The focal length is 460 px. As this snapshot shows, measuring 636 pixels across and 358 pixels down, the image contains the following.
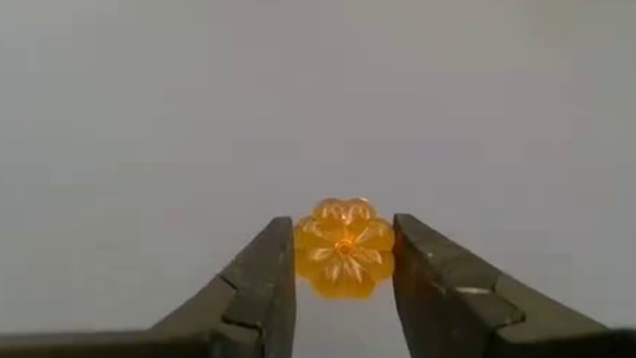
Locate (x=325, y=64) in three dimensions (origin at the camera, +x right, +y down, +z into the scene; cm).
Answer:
(0.3, -5.0, 19.9)

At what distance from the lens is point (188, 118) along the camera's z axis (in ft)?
0.593

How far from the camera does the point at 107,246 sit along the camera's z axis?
15.4cm

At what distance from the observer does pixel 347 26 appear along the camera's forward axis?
212 millimetres

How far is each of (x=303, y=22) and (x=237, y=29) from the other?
0.099 feet

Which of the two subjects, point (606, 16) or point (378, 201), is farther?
point (606, 16)

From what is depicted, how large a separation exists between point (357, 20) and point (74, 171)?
0.451ft

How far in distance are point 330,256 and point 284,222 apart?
1.3 centimetres

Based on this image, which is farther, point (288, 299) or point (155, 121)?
point (155, 121)

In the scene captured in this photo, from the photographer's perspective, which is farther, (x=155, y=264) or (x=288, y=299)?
(x=155, y=264)

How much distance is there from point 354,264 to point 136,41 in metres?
0.154

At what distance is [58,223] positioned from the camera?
0.512 ft

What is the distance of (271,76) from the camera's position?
19.4cm

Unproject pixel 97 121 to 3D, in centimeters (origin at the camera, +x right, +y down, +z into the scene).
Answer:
(-8.7, -2.3, 17.7)

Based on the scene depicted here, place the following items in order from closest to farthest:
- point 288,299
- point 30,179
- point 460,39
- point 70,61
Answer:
point 288,299 < point 30,179 < point 70,61 < point 460,39

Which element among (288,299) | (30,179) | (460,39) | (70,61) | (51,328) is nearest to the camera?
(288,299)

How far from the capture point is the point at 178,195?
0.165m

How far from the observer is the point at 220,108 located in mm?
184

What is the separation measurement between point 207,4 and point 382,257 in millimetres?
164

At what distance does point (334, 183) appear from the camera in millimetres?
172

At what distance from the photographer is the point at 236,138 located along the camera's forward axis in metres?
0.178

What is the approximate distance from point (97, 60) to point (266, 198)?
0.322 ft

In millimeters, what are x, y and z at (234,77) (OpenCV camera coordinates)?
(-35, -43, 192)
